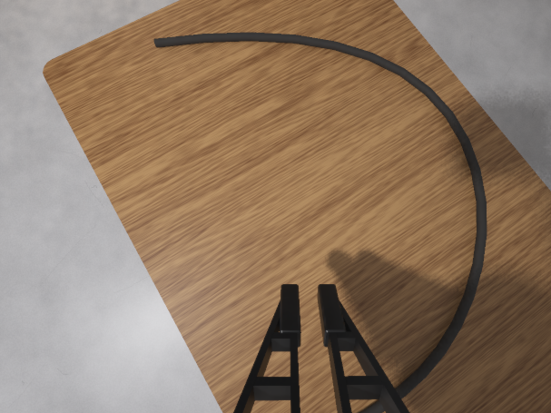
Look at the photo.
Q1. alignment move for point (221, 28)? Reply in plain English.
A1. 6.2 centimetres left and 12.8 centimetres up to line up with point (221, 28).

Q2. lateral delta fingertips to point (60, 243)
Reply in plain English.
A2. Approximately 16.3 centimetres left.

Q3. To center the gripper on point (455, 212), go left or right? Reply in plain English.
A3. Right!

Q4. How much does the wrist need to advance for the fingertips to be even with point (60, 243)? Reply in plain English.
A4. Point (60, 243) is 5.3 centimetres ahead.

